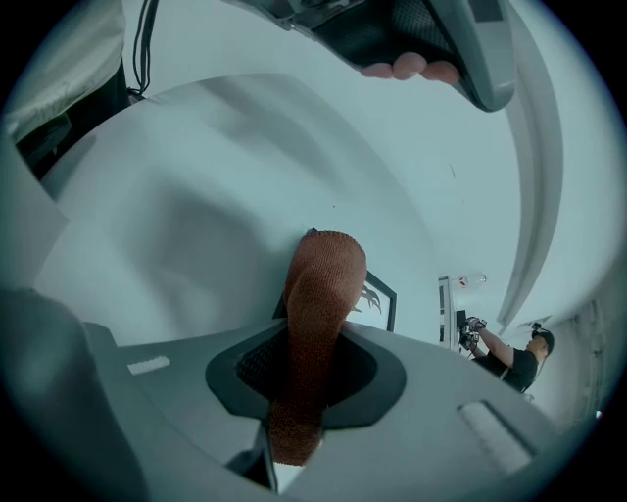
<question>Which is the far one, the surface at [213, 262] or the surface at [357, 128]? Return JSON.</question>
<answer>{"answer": "surface at [357, 128]"}</answer>
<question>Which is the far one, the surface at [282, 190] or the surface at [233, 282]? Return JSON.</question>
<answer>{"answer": "surface at [282, 190]"}</answer>
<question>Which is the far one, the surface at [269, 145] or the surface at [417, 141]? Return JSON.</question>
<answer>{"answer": "surface at [417, 141]"}</answer>
